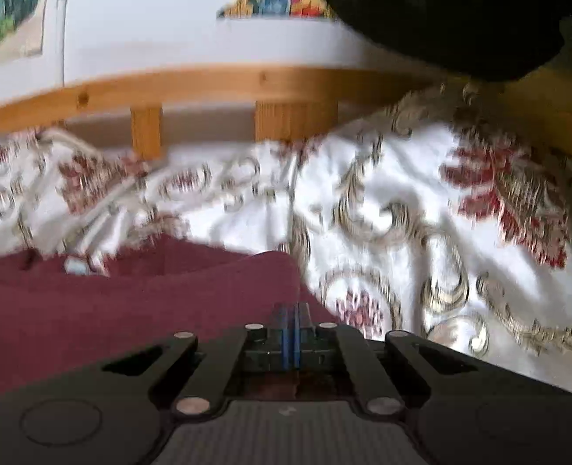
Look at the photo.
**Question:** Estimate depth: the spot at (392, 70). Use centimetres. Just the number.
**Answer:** 48.1

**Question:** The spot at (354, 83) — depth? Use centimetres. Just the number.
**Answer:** 43.6

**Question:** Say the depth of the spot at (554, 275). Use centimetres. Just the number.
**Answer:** 20.2

